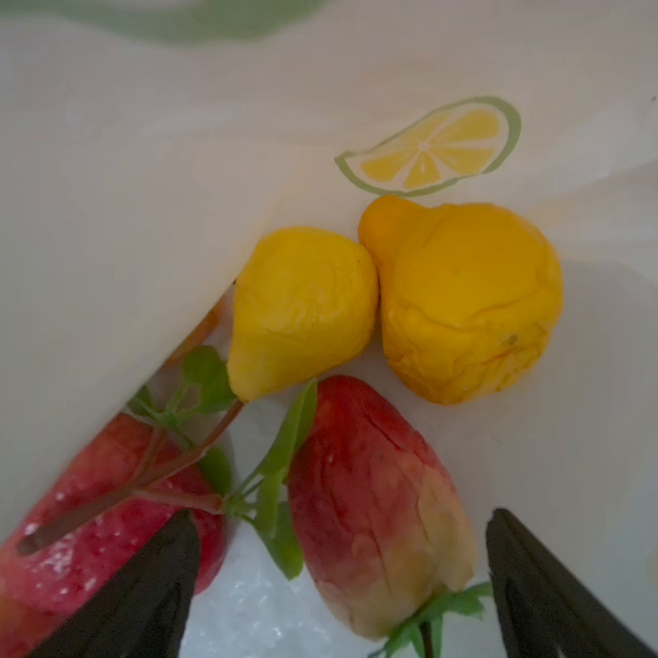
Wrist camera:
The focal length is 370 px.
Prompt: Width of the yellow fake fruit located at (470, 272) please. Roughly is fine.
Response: 6 centimetres

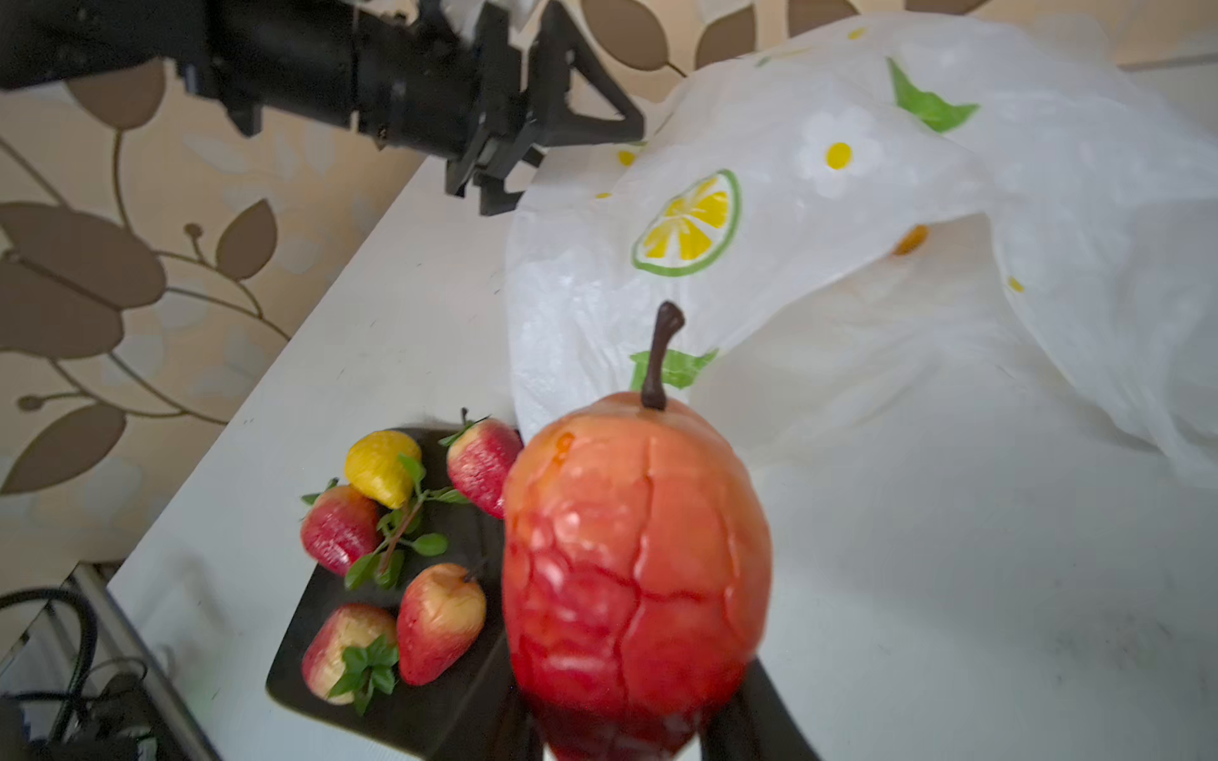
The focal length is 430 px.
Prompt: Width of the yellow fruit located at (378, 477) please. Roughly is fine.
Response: 5 centimetres

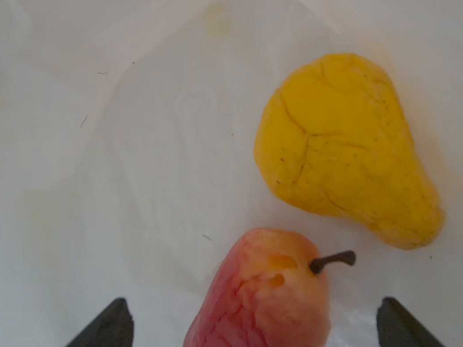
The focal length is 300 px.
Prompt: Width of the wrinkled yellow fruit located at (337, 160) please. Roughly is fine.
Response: 6 centimetres

